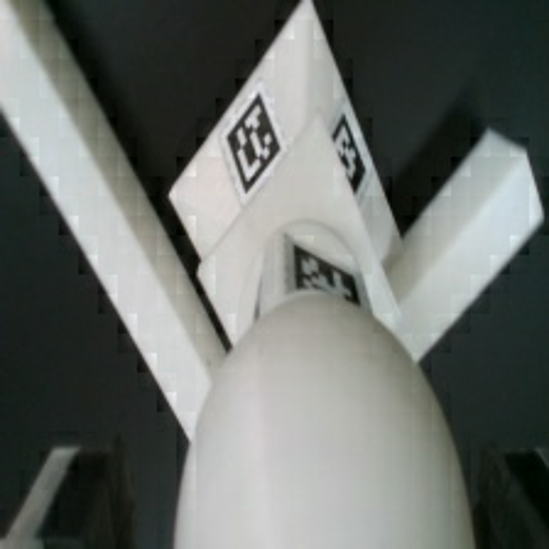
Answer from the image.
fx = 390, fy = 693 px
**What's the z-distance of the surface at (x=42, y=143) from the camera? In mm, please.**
Roughly 161 mm from the viewpoint.

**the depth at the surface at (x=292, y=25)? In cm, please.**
Depth: 17.4 cm.

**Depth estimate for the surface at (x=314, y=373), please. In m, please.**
Maybe 0.066 m.

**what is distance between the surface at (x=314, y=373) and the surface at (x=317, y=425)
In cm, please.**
About 0.6 cm.

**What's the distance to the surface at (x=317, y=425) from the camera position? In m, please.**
It's 0.061 m away.

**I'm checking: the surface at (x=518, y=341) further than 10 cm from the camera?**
yes

